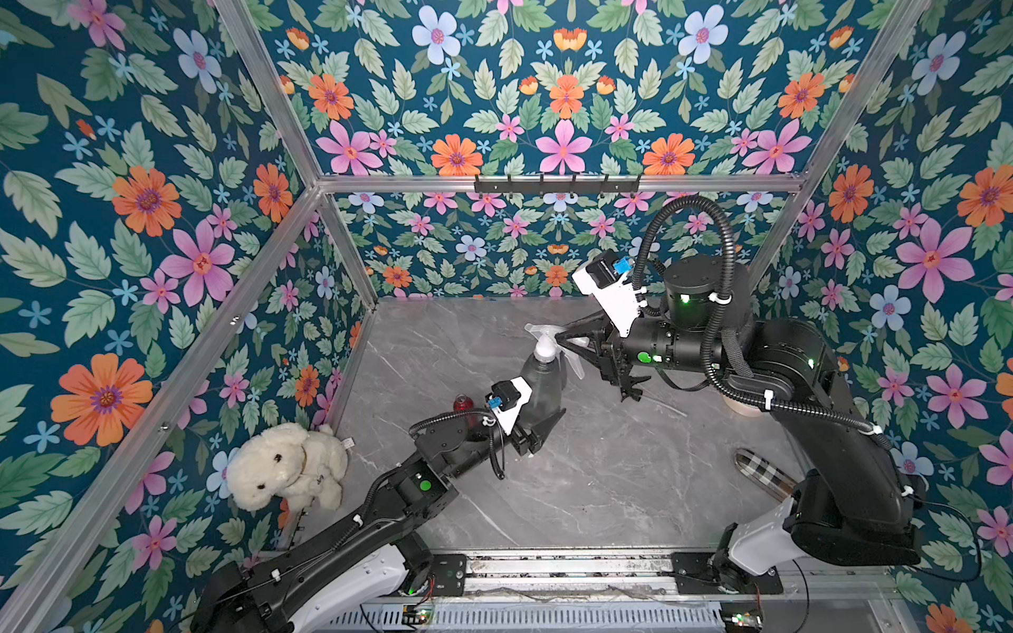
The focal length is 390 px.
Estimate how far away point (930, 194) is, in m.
0.670
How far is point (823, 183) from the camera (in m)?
0.921
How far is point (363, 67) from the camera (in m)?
0.768
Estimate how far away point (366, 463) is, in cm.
90.3
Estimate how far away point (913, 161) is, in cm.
69.9
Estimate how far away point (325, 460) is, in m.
0.843
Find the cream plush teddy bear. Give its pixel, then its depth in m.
(290, 465), 0.735 m
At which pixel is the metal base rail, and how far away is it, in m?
(645, 591), 0.738 m
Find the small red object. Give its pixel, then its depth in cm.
(462, 404), 87.1 cm
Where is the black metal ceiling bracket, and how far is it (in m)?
(509, 186), 0.936 m
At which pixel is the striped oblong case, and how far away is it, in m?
(758, 471), 0.850 m
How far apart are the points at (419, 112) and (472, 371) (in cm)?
62.7
